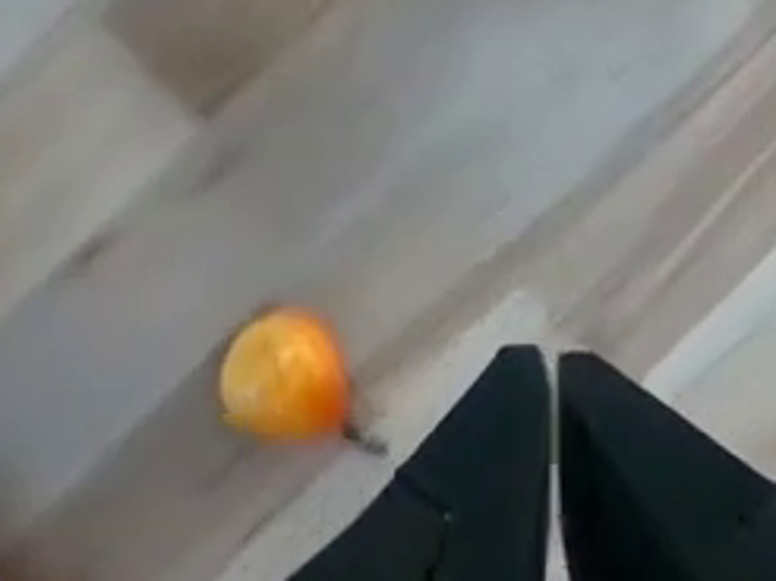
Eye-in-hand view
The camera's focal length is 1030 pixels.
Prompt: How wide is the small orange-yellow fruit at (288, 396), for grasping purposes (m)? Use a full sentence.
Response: The small orange-yellow fruit at (288, 396) is approximately 0.030 m in width.

